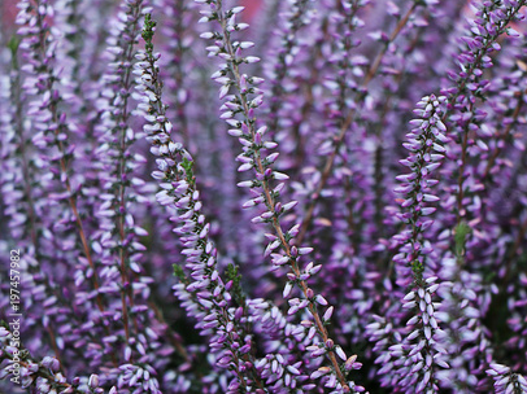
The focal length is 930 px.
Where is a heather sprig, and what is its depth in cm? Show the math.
Location: (192, 230)
Edge pixels: (146, 17), (239, 388)
Size in pixels = sqrt((239 - 146)**2 + (388 - 17)**2) = 382 px
Actual size ~ 11.0 cm
Distance = focal length * actual size / size in pixels = 930 * 11.0 / 382 = 26.8 cm
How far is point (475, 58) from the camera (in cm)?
27.5
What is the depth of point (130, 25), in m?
0.29
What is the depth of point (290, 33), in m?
0.32
